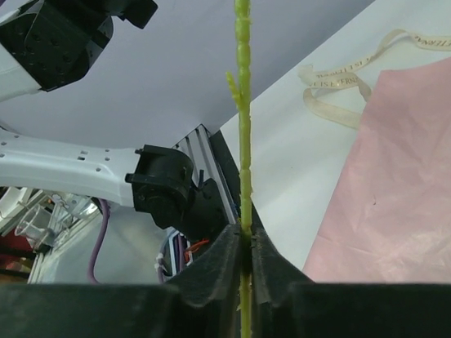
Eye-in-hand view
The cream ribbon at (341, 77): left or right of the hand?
Right
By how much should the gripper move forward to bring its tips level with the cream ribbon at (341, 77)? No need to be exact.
38cm
